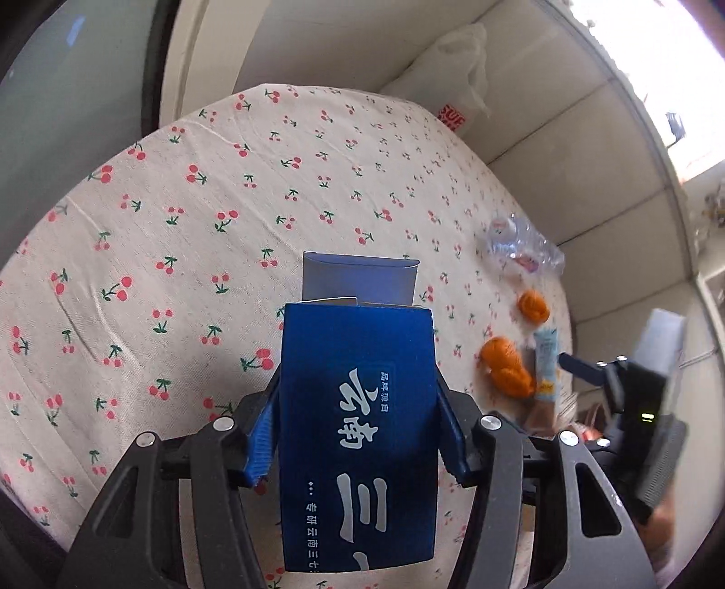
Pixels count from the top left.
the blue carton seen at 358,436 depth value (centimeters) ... 8
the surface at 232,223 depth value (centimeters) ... 15
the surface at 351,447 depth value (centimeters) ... 8
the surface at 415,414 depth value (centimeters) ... 9
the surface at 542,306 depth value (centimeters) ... 30
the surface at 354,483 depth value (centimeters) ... 8
